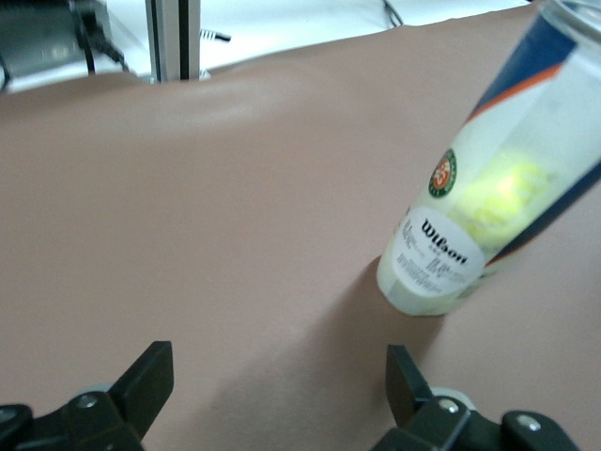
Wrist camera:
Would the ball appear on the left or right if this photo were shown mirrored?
left
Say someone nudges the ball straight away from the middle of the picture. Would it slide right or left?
right
